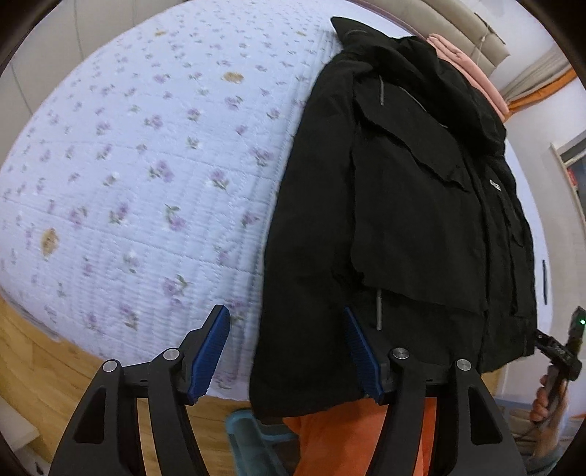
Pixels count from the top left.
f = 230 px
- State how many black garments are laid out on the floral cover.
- There is one black garment laid out on the cover.
- depth of the bed located at (x=128, y=165)
Report lengths in metres.
- around 0.127 m
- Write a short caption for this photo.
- Black garment laid on a floral quilted cover
- What's the camera's distance to the spot at pixel (x=265, y=131) in metres?
- around 0.167 m
- Camera-wise, the spot at pixel (x=299, y=82) or the spot at pixel (x=119, y=328), which is closer?
- the spot at pixel (x=119, y=328)
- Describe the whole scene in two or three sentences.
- A black garment is spread out over a pale quilted surface with a small floral print, above a wooden floor. Black gripper fingers reach in from the bottom edge, and orange and blue items are partly visible below the garment. Part of another gripper and a hand can be seen at the right edge.
- From this vantage point, how far off is the spot at pixel (x=132, y=371) in metres?
- around 0.062 m
